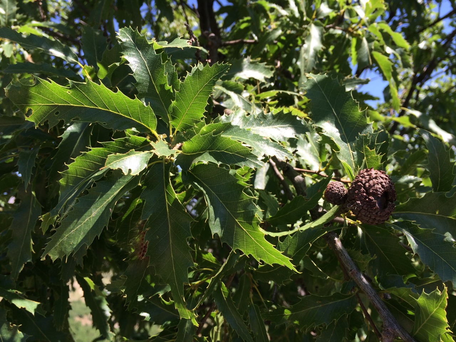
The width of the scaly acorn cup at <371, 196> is 1.0 inches.
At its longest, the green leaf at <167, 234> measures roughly 2.7 inches.
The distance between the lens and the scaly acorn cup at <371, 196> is 9.6 inches.
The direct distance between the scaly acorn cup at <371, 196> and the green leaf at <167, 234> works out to 3.7 inches.
